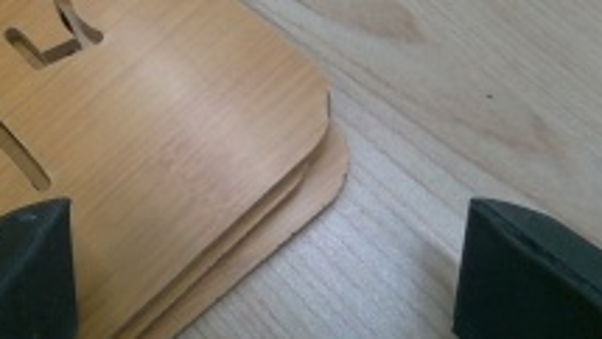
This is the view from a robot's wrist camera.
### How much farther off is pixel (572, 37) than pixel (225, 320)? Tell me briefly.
The distance from the camera to pixel (572, 37) exceeds that to pixel (225, 320) by 0.9 inches.

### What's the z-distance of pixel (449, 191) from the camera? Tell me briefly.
Pixel (449, 191) has a depth from the camera of 4.8 inches.

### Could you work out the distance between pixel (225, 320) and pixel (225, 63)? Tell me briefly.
Measured in 3D, the distance from pixel (225, 320) to pixel (225, 63) is 2.0 inches.

